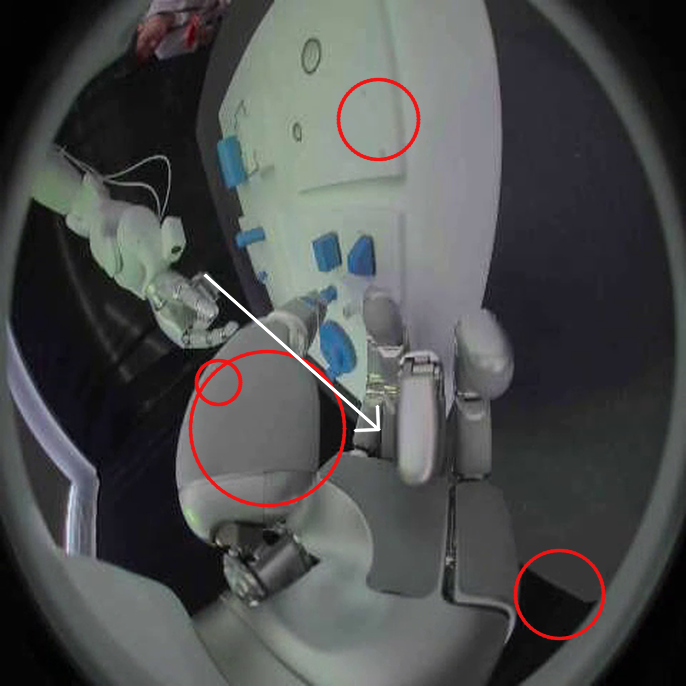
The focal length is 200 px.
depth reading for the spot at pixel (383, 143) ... 8.4 cm.
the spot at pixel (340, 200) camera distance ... 13.1 cm.
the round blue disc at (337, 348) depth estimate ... 22.4 cm.
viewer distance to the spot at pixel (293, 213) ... 18.1 cm.
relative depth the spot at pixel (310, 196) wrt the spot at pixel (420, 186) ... 6.3 cm.
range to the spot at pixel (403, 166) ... 8.8 cm.
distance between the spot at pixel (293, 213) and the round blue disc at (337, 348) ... 12.7 cm.
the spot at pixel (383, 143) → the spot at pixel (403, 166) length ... 1.5 cm.
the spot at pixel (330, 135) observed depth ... 10.2 cm.
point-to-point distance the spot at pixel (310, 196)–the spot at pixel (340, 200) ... 3.8 cm.
